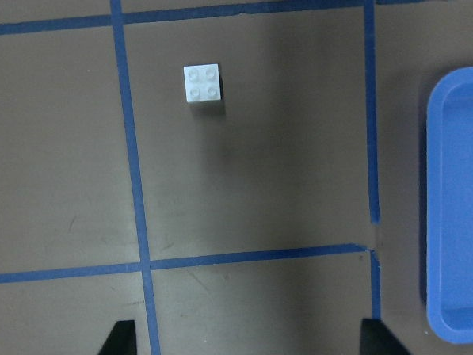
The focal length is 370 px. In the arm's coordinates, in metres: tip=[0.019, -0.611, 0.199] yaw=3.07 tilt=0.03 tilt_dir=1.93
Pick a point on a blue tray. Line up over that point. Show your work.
Blue tray: pixel (451, 102)
Spot straight below the gripper: (231, 221)
Error right in the picture ≈ 0.210 m
Error up in the picture ≈ 0.114 m
Picture right, in the arm's axes = (cos(yaw), sin(yaw)) = (cos(3.07), sin(3.07)) = (-0.997, 0.072)
Picture up, in the arm's axes = (-sin(yaw), cos(yaw)) = (-0.072, -0.997)
Move = error right * picture right + error up * picture up = 0.210 * (-0.997, 0.072) + 0.114 * (-0.072, -0.997) = (-0.218, -0.099) m
Goal = tip + move = (0.019, -0.611) + (-0.218, -0.099) = (-0.199, -0.710) m
Length of the move = sqrt((-0.218)^2 + (-0.099)^2) = 0.239 m
Lined up before moving (within 0.02 m)? 0.239 >= 0.02, so no
